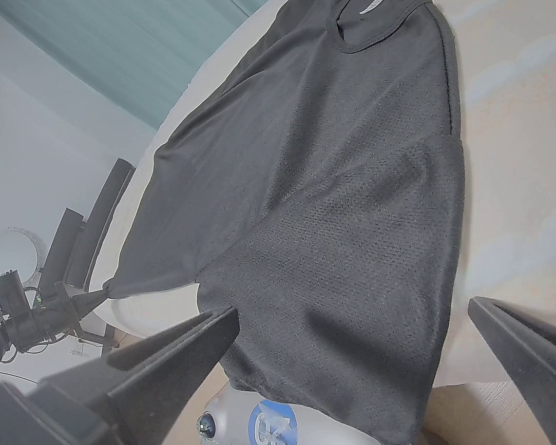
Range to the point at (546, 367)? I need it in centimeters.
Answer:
about 3.5 cm
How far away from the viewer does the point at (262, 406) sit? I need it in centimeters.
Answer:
about 33.7 cm
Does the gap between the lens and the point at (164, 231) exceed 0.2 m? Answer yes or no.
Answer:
yes
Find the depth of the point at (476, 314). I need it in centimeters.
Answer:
about 6.6 cm
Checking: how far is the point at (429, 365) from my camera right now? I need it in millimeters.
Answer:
about 79 mm
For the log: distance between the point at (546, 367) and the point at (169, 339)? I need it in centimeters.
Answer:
about 10.2 cm
